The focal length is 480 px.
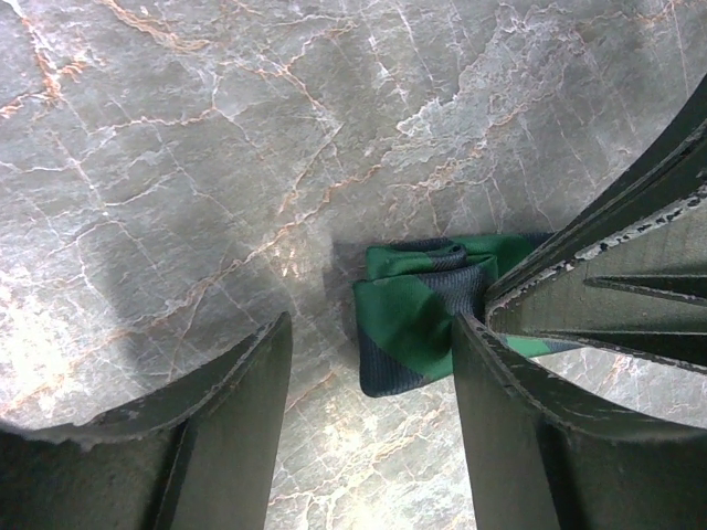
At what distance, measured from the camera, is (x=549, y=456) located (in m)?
0.067

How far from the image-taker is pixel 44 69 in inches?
4.93

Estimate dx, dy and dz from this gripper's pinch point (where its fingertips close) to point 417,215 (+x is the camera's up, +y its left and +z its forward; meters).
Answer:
(0.037, -0.017, 0.020)

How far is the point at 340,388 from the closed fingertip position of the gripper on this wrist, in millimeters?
29

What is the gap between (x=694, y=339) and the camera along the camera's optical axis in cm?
13.5

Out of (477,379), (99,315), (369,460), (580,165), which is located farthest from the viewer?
(580,165)

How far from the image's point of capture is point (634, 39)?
0.205m

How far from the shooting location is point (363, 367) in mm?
149

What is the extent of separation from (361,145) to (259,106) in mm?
35

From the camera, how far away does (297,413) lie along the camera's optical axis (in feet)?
0.519

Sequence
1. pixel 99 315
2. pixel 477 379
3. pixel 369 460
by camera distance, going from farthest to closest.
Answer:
pixel 369 460 → pixel 99 315 → pixel 477 379

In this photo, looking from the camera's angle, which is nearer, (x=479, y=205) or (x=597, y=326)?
(x=597, y=326)

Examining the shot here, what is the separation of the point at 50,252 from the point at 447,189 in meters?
0.125

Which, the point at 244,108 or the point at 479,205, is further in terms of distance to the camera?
the point at 479,205

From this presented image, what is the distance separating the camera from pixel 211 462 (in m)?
0.080

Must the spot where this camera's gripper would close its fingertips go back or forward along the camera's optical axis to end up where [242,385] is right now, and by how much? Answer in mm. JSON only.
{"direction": "back", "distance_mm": 52}

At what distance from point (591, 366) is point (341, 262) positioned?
0.130 metres

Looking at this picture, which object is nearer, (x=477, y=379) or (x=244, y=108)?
(x=477, y=379)

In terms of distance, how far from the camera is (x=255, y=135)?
0.146m

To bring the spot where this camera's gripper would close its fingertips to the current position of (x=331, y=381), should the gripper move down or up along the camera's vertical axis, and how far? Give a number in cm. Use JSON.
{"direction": "down", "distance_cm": 2.0}

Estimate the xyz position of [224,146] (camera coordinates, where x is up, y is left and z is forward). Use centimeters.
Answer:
(3.5, 3.8, 14.3)

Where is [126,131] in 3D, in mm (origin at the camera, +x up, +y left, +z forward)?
(36, 62, 133)

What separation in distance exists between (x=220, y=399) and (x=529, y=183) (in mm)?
150

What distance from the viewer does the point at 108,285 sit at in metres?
0.134

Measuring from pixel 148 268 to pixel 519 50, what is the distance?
0.155 meters

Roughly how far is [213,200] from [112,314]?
1.67 inches

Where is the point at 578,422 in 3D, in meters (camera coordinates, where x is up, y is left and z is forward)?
(-0.023, -0.033, 0.069)
